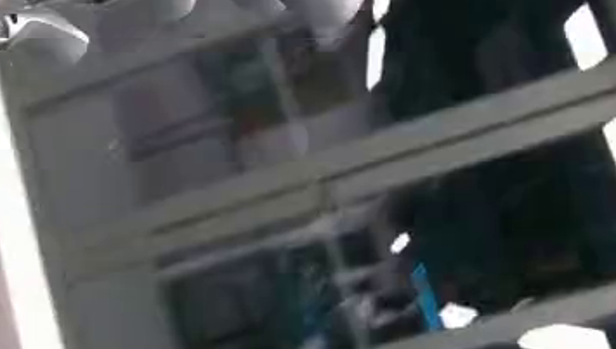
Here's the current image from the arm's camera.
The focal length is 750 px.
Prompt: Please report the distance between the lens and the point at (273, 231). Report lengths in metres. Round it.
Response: I'd estimate 2.74m.

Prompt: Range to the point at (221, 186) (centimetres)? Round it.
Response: 276cm or so.

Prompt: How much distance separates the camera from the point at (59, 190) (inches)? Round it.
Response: That's 109in.

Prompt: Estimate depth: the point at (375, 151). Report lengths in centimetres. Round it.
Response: 275cm from the camera.

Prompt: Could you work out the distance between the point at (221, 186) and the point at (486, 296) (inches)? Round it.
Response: Around 40in, point to point.

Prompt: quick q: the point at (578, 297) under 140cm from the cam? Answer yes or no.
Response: no

